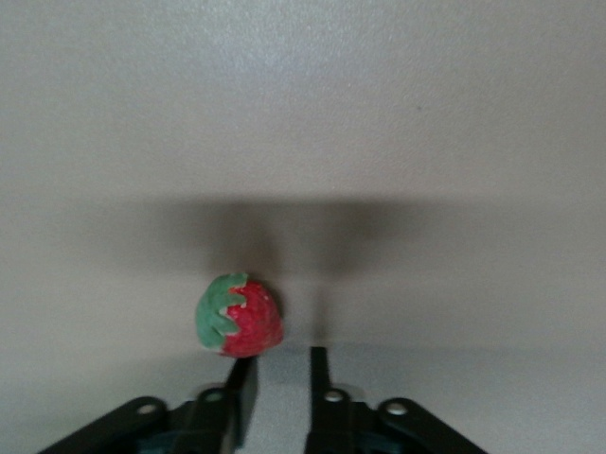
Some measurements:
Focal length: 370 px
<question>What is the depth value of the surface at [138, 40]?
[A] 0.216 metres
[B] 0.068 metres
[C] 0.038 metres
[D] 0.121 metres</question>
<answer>D</answer>
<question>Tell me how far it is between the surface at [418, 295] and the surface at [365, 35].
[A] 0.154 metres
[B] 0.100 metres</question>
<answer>B</answer>
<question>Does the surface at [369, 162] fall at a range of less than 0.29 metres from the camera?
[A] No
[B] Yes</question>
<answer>B</answer>
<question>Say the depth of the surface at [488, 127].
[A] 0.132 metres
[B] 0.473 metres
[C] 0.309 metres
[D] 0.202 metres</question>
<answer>A</answer>
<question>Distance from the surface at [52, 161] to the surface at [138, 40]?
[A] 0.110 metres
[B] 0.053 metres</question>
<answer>B</answer>
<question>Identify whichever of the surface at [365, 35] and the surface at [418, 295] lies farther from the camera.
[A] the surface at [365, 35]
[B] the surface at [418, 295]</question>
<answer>B</answer>
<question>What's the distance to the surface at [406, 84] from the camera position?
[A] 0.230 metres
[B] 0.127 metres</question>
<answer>B</answer>
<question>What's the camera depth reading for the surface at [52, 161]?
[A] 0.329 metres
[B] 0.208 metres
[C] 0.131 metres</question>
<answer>C</answer>
